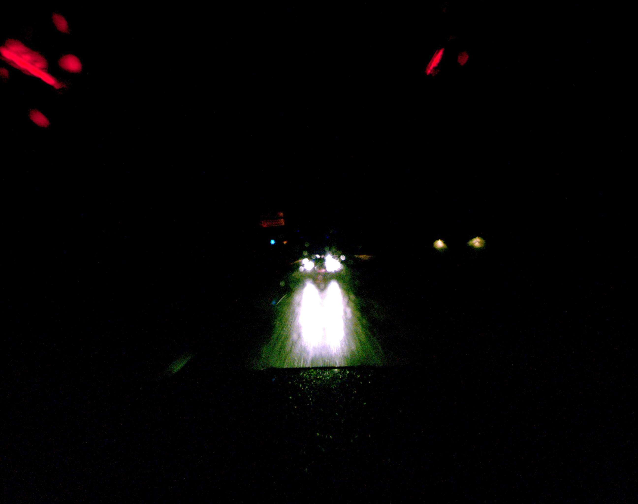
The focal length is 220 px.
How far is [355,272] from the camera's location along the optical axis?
17725 mm

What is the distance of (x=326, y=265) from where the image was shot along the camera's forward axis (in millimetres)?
13745

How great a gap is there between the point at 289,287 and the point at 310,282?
7.19 feet

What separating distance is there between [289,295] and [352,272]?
31.8 feet

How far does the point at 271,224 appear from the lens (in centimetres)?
1676

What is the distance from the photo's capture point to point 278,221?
16.8m

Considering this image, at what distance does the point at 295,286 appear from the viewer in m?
11.3

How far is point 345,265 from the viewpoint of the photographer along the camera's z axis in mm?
26499

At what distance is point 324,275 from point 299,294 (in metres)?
7.56

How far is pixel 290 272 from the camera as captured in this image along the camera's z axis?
751 inches

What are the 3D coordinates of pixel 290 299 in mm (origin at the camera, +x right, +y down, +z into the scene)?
(-1074, 1632, 8080)

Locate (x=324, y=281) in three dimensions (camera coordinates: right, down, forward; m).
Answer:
(0.24, 1.56, 12.87)

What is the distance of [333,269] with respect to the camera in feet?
48.0

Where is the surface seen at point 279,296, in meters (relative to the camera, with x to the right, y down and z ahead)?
(-1.61, 1.65, 8.87)

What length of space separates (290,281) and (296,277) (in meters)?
2.17

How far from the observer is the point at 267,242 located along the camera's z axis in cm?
5348
